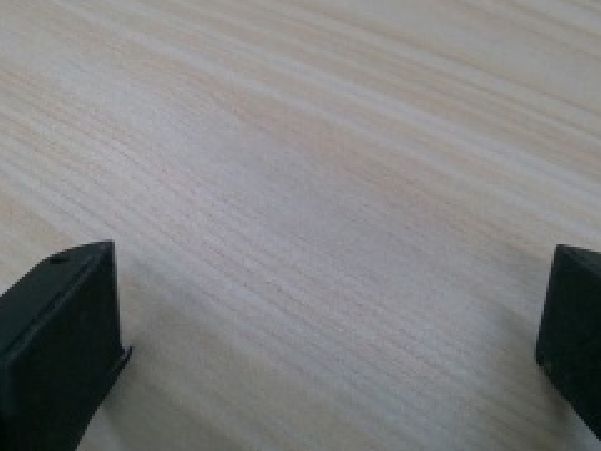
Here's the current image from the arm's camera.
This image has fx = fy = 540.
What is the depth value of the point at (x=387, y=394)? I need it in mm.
Approximately 105mm.
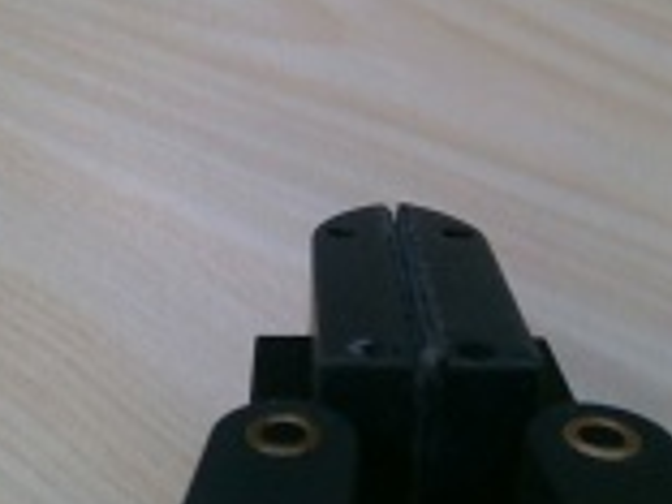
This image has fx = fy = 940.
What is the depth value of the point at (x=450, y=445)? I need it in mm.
Approximately 78mm.
